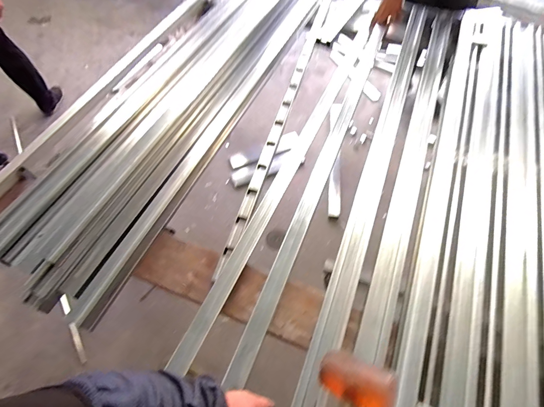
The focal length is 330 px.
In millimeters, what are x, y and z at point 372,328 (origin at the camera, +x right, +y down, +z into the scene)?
(245, 305, 793)

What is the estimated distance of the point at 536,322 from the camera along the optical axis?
31.83 inches

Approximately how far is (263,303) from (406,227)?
1.540 feet

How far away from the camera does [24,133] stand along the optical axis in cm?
229.3

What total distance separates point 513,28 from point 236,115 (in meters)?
1.403

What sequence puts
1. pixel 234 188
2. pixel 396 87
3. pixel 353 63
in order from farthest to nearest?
pixel 234 188 > pixel 353 63 > pixel 396 87

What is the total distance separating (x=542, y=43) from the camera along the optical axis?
1.468m

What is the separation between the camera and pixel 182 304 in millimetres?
1574

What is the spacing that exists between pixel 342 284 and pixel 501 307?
39.9 centimetres

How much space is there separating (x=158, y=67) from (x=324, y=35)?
31.42 inches

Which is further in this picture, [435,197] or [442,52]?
[442,52]

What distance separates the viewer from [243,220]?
100.6 centimetres

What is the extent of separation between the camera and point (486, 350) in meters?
0.777

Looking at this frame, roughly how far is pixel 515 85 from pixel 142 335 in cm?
193.0

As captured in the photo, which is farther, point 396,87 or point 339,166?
point 339,166

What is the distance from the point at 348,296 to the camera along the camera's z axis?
84.7 centimetres

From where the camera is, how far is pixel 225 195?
1992 millimetres

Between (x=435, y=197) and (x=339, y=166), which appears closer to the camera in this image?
(x=435, y=197)

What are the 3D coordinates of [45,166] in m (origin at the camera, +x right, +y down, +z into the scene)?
(-0.813, -0.134, 1.170)

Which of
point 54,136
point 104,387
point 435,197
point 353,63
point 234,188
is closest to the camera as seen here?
point 104,387

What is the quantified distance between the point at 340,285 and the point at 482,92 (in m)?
1.033

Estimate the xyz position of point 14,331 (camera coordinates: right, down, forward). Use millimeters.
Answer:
(-1341, 667, 1697)

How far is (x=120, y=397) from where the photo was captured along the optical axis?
420 millimetres
